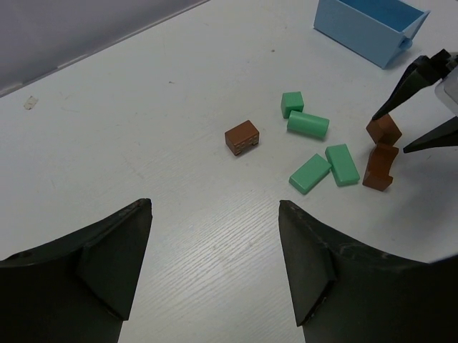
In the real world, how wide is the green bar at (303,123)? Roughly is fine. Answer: Best guess: 3 cm.
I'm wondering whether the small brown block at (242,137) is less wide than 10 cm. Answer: yes
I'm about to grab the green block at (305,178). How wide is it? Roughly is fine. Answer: About 3 cm across.
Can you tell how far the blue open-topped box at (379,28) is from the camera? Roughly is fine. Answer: 46 cm.
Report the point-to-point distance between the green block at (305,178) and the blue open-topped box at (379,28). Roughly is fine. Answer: They're about 29 cm apart.
